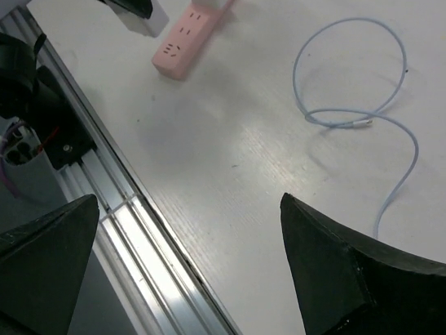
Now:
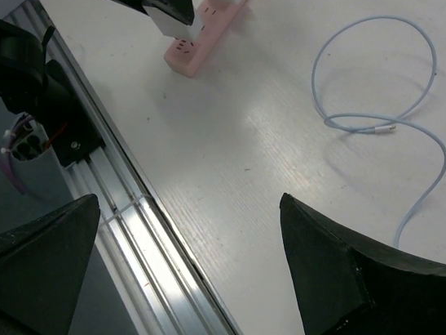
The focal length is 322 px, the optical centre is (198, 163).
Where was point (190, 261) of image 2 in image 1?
[182, 255]
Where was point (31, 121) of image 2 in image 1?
[20, 128]
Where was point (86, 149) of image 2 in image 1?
[78, 152]
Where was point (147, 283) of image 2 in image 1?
[141, 279]
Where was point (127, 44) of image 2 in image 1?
[116, 49]
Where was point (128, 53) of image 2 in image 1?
[117, 58]
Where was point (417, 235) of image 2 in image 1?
[395, 222]
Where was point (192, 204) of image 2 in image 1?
[182, 201]
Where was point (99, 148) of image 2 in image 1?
[91, 150]
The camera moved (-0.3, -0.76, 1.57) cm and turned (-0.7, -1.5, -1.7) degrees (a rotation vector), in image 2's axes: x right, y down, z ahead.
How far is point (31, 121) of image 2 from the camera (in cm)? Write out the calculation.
In image 1: (20, 128)
Lens distortion: small
With the camera's turn undone = (20, 128) rotated by (0.7, 1.5, 1.7) degrees = (32, 119)
Shift in y = 119 − 121 = -2 px, too small to triangulate
Depth by eye ≈ 50.9 cm
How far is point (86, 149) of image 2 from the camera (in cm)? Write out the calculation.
In image 1: (78, 152)
Lens distortion: small
With the camera's turn undone = (78, 152) rotated by (0.7, 1.5, 1.7) degrees = (88, 145)
Shift in y = 145 − 149 = -4 px, too small to triangulate
Depth by eye ≈ 45.6 cm
